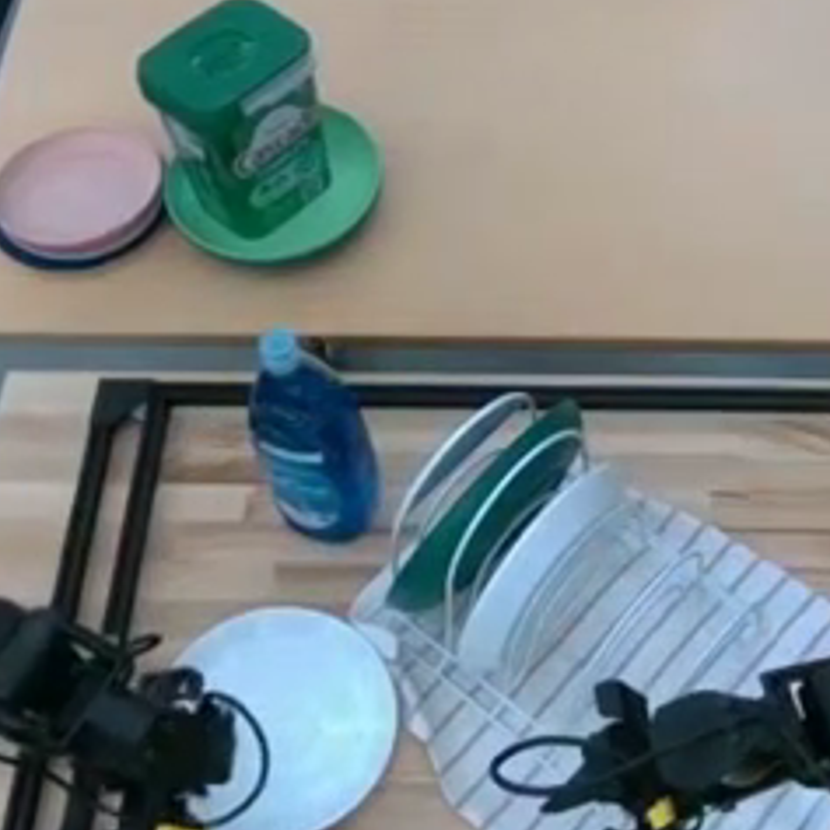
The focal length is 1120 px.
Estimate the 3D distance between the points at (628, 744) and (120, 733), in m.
0.347
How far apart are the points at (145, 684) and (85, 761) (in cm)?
11.1
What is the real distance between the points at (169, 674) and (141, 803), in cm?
11.6
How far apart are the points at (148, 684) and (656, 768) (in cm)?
44.8
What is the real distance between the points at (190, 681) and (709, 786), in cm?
44.7
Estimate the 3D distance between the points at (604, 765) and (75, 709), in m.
0.368
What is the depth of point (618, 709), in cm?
84.3
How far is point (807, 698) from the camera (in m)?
0.759
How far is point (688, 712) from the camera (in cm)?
71.8
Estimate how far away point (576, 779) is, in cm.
86.0
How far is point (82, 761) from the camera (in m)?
0.853
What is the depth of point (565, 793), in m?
0.862
